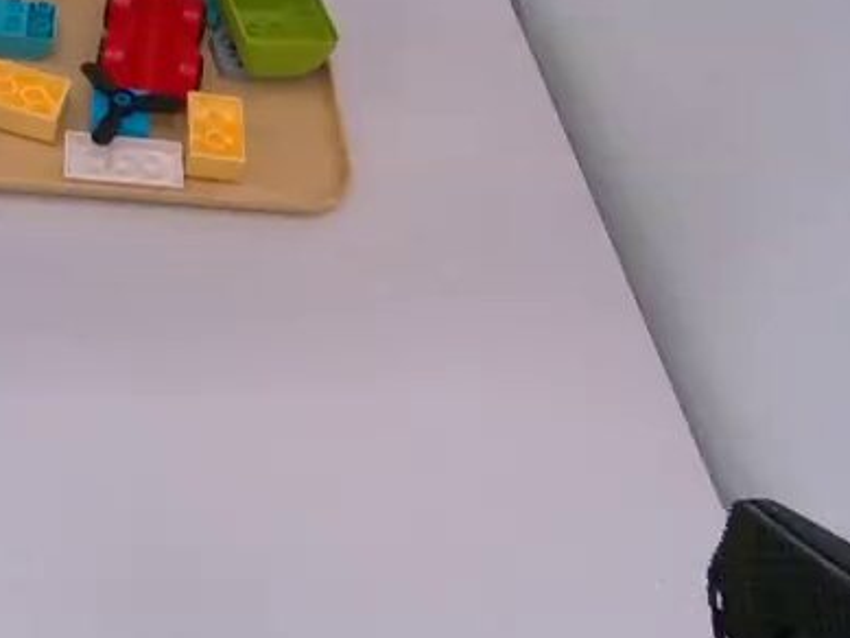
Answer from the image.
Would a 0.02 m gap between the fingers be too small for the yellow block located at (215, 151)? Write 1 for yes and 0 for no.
1

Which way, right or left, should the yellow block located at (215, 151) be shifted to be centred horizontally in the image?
Right

